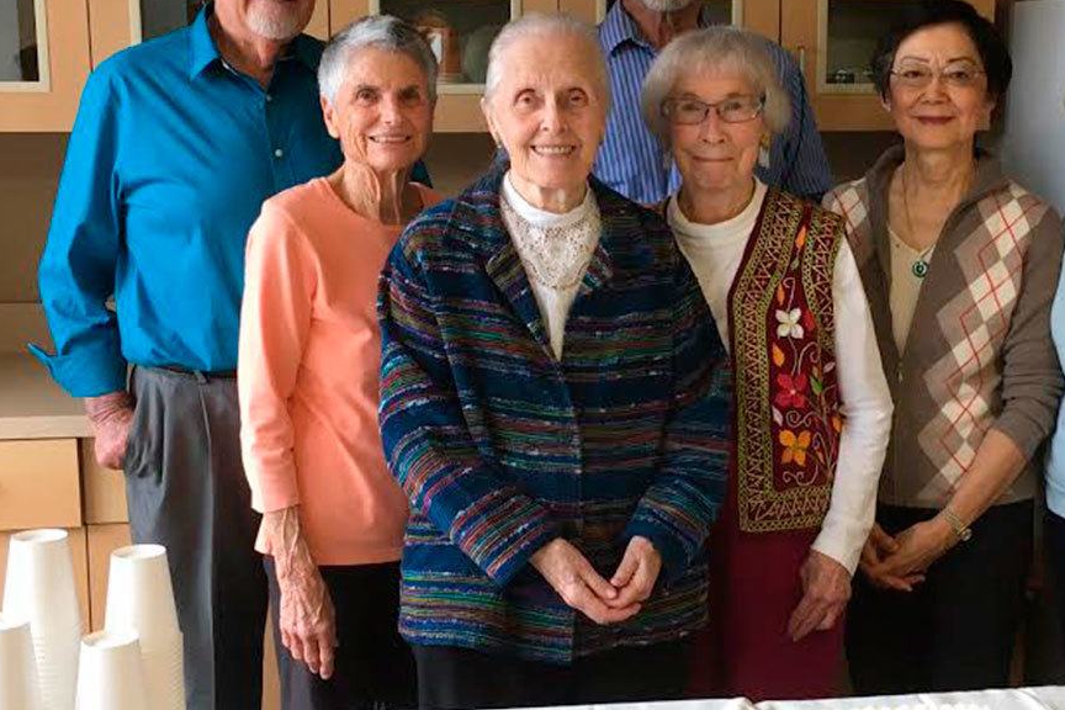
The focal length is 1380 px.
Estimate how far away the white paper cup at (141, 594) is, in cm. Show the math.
Edges: (144, 544), (144, 643)
Actual span ≈ 7.7 cm
Apparent span = 643 - 544 = 99 px
Depth = focal length × actual span / apparent span = 1380 × 7.7 / 99 = 107.3 cm
